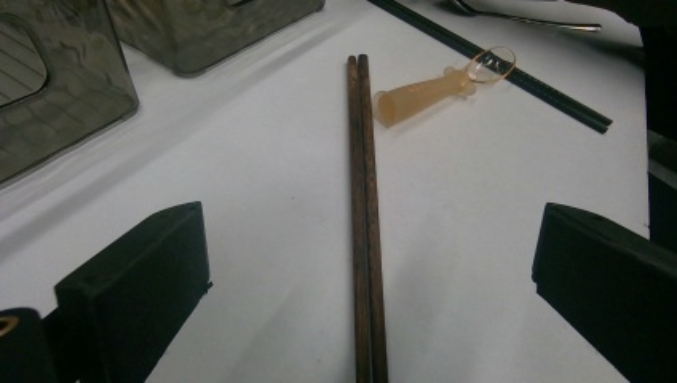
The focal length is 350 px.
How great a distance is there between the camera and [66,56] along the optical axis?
0.139 metres

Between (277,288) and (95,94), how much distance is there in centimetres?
12.2

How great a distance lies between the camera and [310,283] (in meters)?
0.138

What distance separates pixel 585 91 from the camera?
0.890 feet

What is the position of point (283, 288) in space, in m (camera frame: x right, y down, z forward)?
(-0.021, 0.038, 0.135)

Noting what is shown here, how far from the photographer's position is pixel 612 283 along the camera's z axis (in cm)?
6.8

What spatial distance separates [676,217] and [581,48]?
0.627 feet

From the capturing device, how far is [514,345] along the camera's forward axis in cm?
13.4

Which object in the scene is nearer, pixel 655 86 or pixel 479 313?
pixel 479 313

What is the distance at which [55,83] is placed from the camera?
140 mm

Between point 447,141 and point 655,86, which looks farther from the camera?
point 655,86

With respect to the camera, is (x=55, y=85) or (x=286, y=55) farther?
(x=286, y=55)

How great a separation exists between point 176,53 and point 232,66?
36 mm

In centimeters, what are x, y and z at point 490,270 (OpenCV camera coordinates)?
(6.9, 3.6, 15.4)

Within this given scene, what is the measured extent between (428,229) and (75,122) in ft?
0.555

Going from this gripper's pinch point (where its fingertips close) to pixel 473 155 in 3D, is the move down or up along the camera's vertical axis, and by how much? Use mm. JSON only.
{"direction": "up", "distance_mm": 27}

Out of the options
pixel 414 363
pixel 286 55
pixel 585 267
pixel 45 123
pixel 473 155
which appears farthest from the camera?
pixel 286 55

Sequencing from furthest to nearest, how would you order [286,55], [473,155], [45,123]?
1. [286,55]
2. [473,155]
3. [45,123]

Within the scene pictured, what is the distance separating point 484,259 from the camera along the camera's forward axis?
0.157 metres

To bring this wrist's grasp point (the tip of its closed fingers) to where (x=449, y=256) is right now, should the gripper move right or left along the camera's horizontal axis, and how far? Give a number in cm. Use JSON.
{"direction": "right", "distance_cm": 4.0}

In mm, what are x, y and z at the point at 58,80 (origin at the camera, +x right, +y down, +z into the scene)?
(-114, -45, 141)

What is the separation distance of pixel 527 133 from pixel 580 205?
58 millimetres

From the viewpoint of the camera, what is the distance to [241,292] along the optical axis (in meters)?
0.131

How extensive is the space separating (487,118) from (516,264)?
10.8cm

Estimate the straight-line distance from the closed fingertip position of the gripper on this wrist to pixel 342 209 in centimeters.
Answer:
5.1

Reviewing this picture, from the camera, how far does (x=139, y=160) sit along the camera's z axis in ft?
0.535

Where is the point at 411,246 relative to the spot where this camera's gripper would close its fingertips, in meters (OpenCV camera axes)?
(0.023, 0.018, 0.043)
